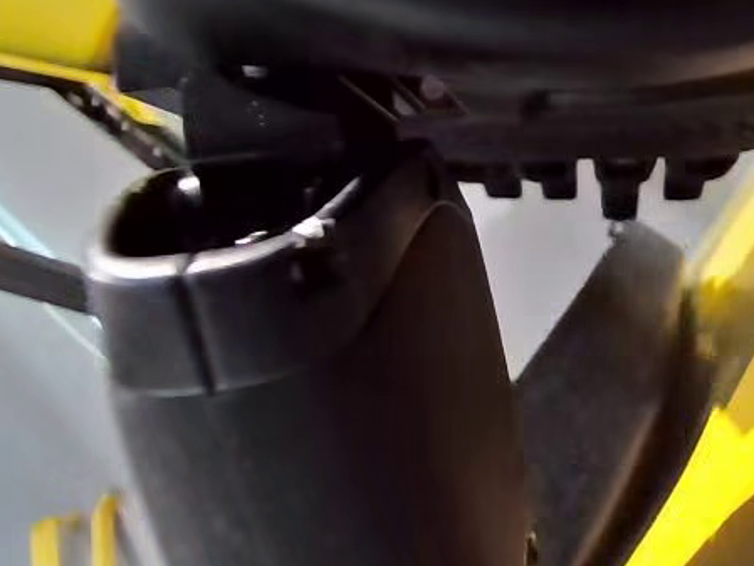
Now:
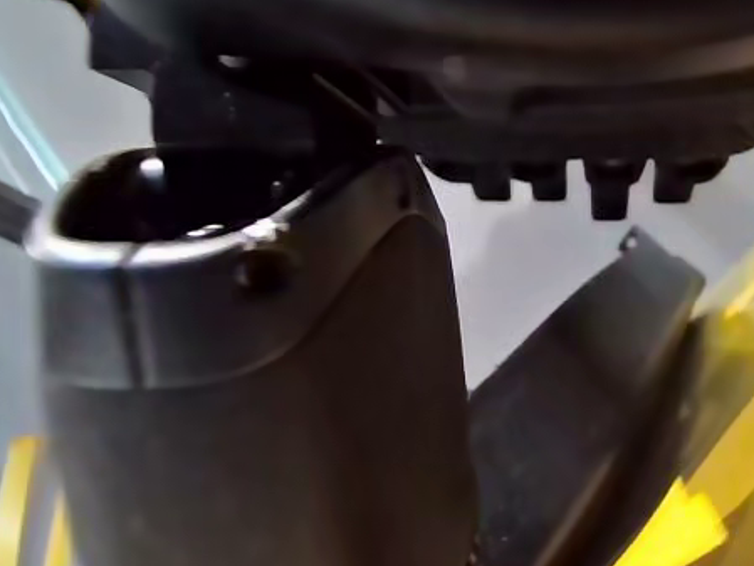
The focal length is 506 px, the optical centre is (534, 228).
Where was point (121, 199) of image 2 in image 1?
on the gripper
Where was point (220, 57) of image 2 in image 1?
on the gripper
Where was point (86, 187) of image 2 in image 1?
on the gripper
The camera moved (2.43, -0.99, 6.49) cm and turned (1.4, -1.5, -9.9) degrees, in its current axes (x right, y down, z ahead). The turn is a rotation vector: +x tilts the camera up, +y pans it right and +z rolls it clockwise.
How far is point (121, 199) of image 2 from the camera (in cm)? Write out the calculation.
Same point in image 1: it moves with the camera, so can't triangulate
Depth ≈ 6.1 cm
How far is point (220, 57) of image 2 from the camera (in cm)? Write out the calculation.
Same point in image 1: it moves with the camera, so can't triangulate
Depth ≈ 6.1 cm
